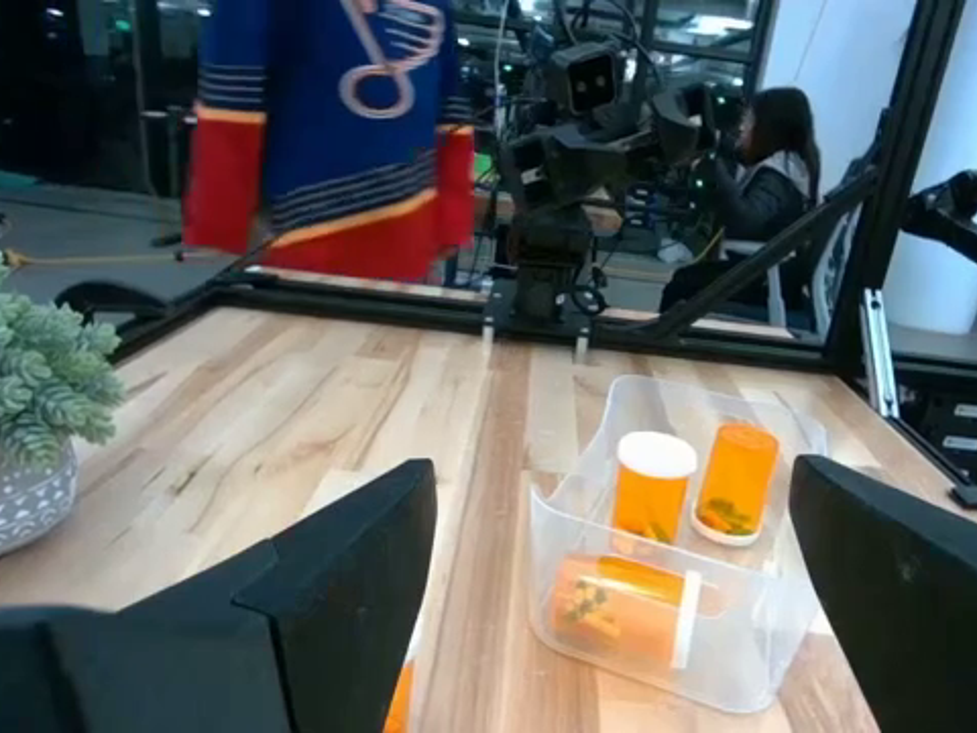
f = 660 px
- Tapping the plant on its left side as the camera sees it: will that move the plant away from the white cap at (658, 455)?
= no
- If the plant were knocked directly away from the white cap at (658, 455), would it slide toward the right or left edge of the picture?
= left
